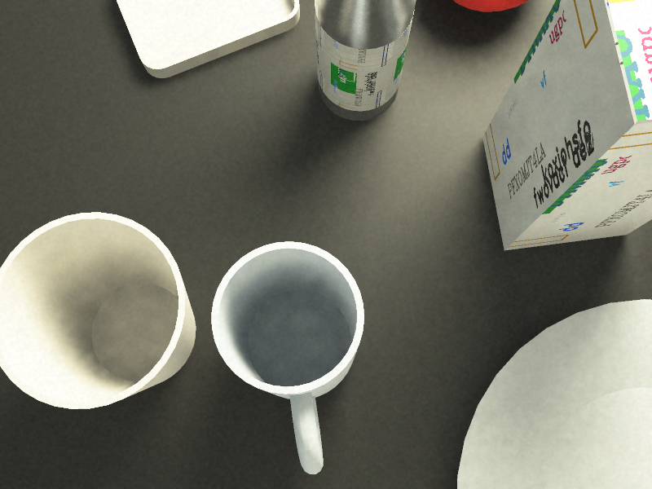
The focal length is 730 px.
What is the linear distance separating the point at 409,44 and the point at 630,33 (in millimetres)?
226

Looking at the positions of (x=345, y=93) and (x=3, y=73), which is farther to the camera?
(x=3, y=73)

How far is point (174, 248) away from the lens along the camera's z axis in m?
0.436

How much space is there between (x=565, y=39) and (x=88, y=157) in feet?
0.951

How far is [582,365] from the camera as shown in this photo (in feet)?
1.335

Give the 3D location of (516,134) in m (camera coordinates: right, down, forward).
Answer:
(0.099, -0.058, 0.380)

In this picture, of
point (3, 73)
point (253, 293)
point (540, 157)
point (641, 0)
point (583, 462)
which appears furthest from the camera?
point (3, 73)

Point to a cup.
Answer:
(92, 312)

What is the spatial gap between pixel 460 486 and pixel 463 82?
9.53 inches

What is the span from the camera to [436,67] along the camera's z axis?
0.462 metres

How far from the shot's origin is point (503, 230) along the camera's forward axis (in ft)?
1.410

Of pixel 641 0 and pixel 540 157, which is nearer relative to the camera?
pixel 641 0

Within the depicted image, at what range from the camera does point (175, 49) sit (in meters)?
0.463

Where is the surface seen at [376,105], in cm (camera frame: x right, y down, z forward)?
(3.1, -8.3, 43.6)

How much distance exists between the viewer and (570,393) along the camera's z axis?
0.407m

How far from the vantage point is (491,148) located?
0.432 m

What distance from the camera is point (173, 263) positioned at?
0.332m

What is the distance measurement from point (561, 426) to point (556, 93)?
19.3cm
